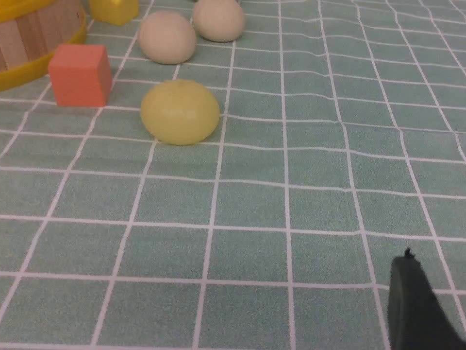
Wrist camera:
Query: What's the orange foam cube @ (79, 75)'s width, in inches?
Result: Something like 1.8 inches.
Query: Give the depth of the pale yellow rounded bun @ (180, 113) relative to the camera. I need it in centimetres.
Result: Approximately 30.5 centimetres.
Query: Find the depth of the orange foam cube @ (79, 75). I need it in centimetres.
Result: Somewhere near 32.9 centimetres.
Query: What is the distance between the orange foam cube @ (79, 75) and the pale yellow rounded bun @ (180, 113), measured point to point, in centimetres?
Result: Looks like 8.9 centimetres.
